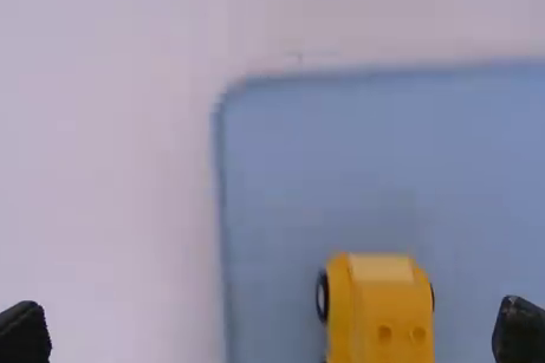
- the blue tray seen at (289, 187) distance (gripper tips): 7.3 inches.
- the yellow taxi offset from the fingertips along pointing direction: 2.8 inches.
- the yellow taxi lateral side relative to the gripper: Right.
